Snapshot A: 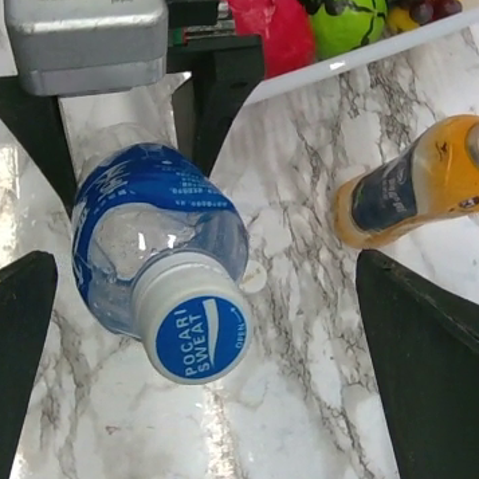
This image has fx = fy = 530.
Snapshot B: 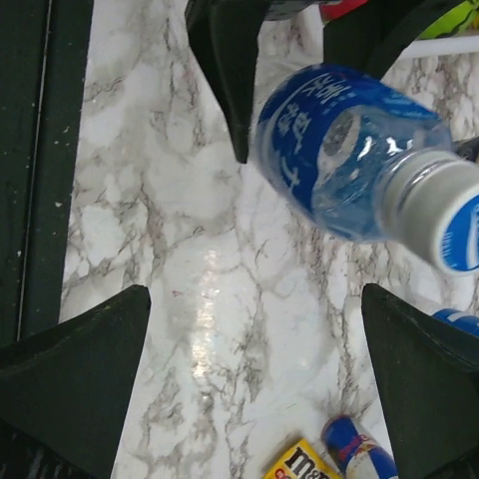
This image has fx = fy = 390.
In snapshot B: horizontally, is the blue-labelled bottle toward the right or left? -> right
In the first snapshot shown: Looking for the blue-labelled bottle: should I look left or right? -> left
